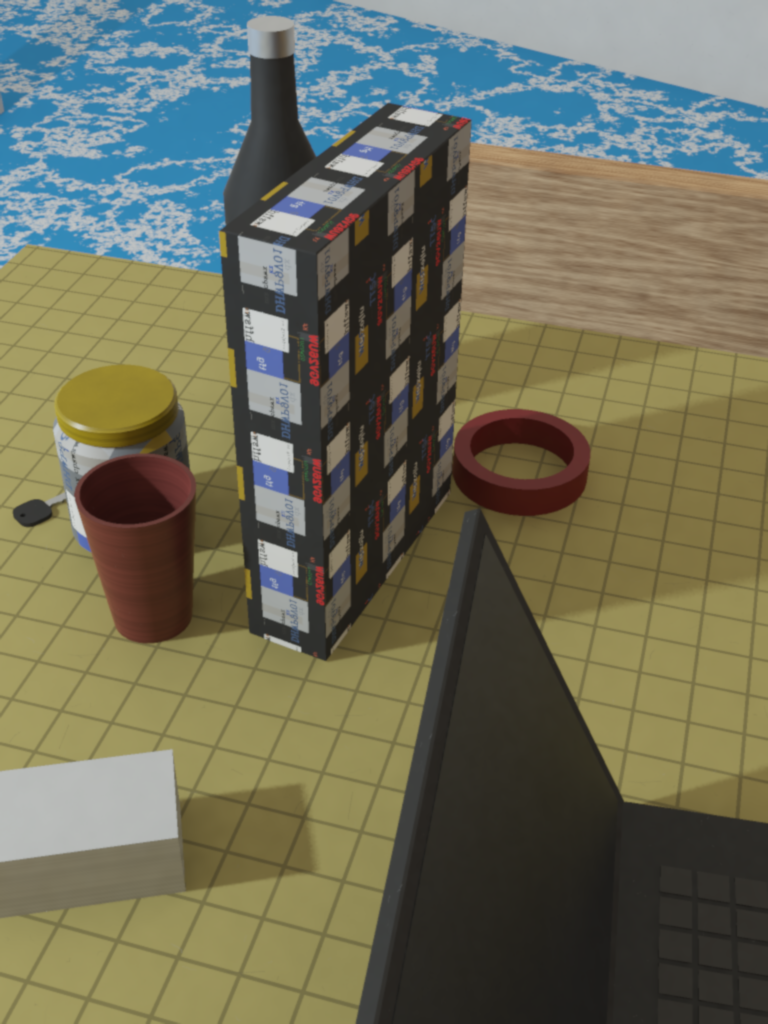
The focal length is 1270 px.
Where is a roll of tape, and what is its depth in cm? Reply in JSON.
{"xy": [514, 489], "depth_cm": 88.7}
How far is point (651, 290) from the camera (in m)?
2.052
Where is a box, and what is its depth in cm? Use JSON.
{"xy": [345, 367], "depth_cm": 68.1}
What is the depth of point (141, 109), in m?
3.139
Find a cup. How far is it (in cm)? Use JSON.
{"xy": [142, 552], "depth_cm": 73.9}
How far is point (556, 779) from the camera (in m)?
0.595
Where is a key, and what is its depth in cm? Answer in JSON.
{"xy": [36, 511], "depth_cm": 89.2}
